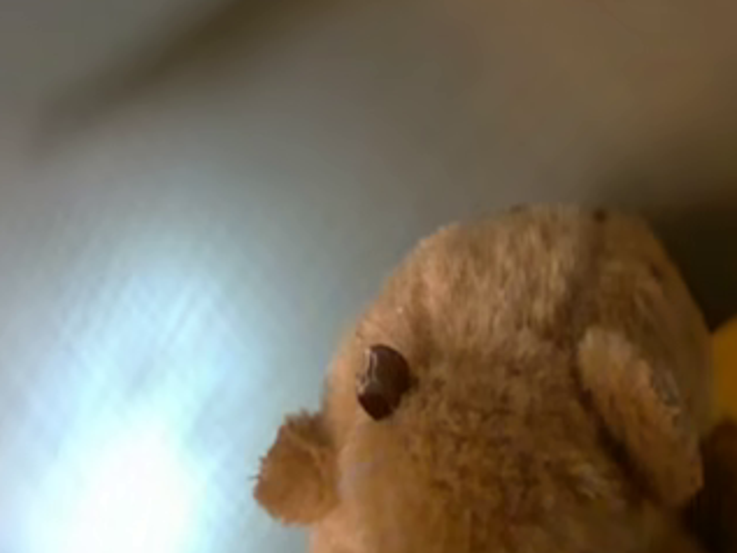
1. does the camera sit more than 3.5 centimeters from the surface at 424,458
yes
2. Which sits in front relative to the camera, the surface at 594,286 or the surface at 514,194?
the surface at 594,286
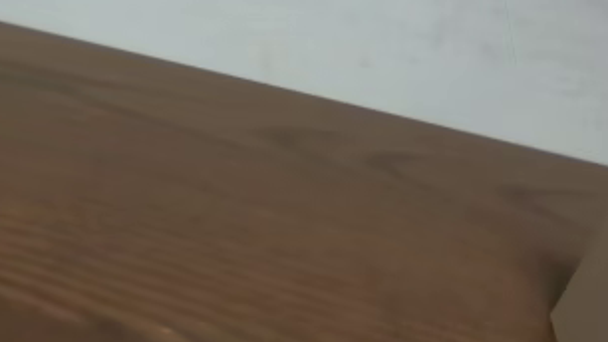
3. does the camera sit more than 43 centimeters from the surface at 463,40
yes
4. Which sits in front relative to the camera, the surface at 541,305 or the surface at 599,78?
the surface at 541,305
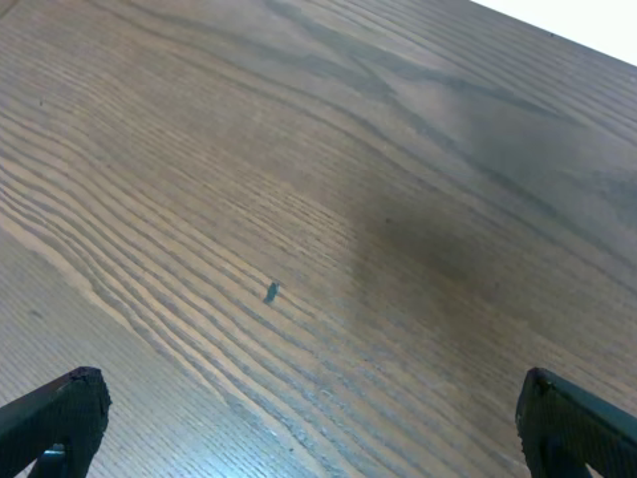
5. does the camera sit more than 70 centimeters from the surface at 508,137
no
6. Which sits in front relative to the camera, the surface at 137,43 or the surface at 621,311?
the surface at 621,311
